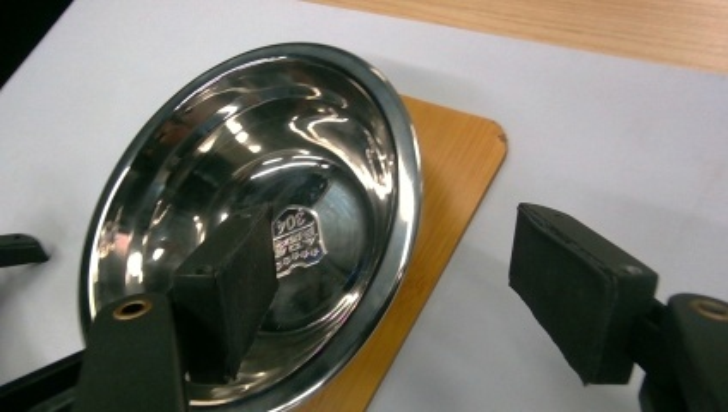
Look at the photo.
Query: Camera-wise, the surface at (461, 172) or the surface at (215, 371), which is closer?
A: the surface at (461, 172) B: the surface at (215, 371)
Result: B
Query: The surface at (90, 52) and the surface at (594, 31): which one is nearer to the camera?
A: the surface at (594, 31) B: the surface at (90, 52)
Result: A
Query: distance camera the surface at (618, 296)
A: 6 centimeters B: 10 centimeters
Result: A
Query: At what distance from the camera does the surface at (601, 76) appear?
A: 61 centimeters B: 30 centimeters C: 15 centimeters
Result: C
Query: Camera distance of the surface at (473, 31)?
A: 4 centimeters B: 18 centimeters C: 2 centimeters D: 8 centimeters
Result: B
